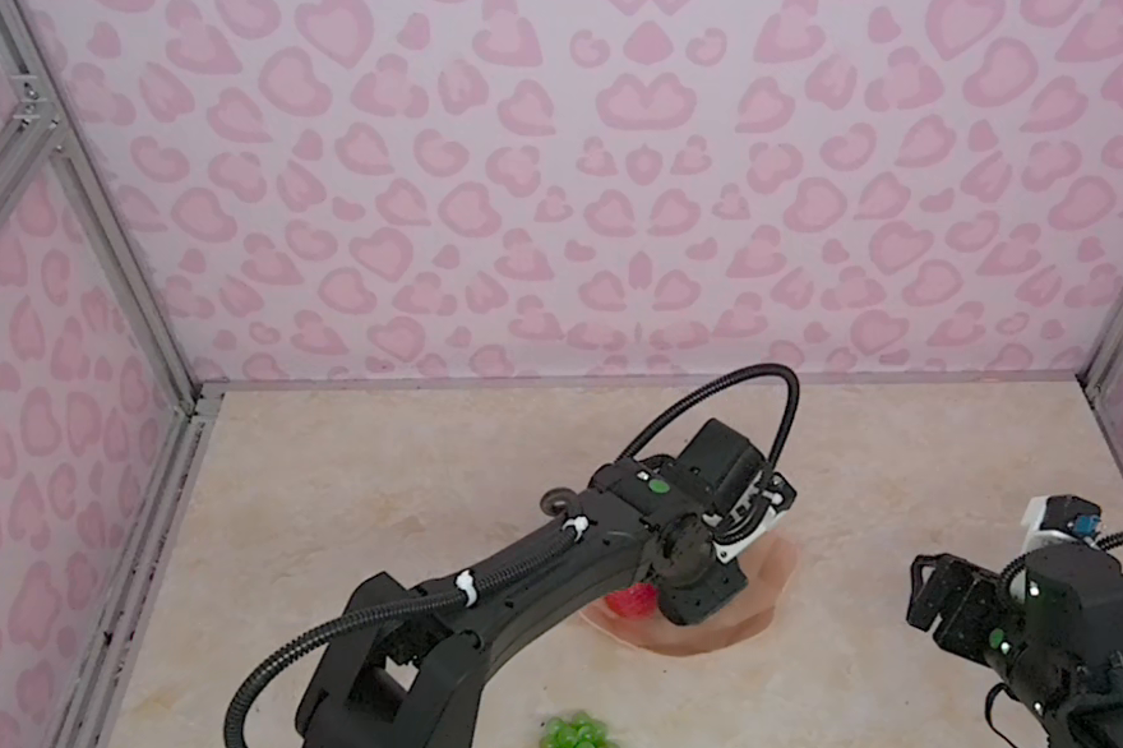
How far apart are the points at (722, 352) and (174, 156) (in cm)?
67.8
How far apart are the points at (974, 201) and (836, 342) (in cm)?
23.9
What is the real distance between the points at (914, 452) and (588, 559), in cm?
67.9
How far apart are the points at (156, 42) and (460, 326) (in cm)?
44.7
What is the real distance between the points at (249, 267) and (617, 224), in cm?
44.1
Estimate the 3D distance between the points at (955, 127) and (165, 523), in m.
0.992
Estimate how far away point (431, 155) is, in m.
1.028
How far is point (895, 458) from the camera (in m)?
1.170
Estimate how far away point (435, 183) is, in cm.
105.1
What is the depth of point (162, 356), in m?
1.203
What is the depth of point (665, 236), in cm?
110.6
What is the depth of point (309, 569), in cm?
106.0
